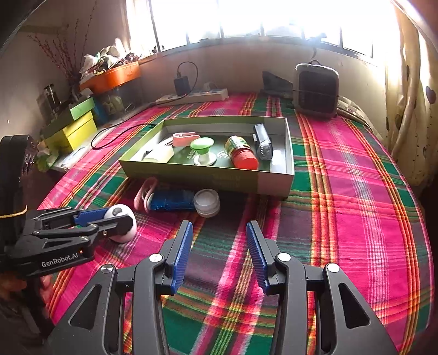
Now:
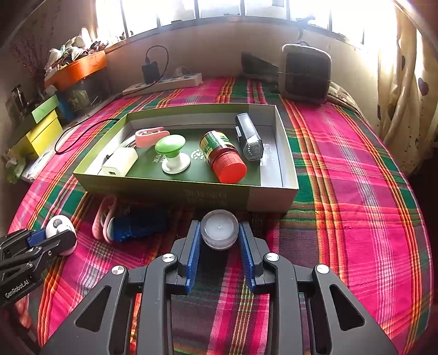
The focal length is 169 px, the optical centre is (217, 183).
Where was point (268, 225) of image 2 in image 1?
[272, 203]
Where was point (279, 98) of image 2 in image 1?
[294, 112]
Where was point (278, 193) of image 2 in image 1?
[279, 177]
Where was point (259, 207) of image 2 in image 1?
[265, 190]
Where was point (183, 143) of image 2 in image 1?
[212, 143]
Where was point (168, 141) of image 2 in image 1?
[199, 142]
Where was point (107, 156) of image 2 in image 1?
[147, 151]
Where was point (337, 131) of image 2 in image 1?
[342, 140]
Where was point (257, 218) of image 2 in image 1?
[264, 199]
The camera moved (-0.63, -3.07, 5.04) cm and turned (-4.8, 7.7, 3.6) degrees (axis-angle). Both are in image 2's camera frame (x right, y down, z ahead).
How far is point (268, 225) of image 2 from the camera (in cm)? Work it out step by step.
Same point in image 1: (272, 203)
Lens distortion: small
Without the rotation = (272, 203) rotated by (4.8, -7.7, -3.6) degrees = (248, 186)
Parallax in y = 186 − 225 = -39 px
Pixels from centre = 186 − 183 = 3 px
Depth = (focal length × move down − pixels from centre × move ahead) ÷ parallax = (169 × (-3.07) − 3 × 5.04) ÷ (-39) = (-518.83 − 15.12) ÷ (-39) = -533.95 ÷ (-39) = 13.7 cm
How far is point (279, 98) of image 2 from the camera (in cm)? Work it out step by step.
Same point in image 1: (294, 112)
Lens distortion: too large to triangulate
Depth by eye ≈ 32.3 cm
